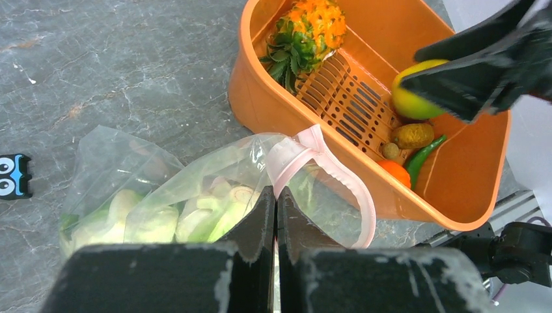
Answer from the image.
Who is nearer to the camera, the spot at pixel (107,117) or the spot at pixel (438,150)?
The spot at pixel (107,117)
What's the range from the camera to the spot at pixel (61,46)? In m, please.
0.355 m
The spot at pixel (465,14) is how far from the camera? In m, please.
0.712 m
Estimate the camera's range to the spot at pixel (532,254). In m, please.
0.404 m
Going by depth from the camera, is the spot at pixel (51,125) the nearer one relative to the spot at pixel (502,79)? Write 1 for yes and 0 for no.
0
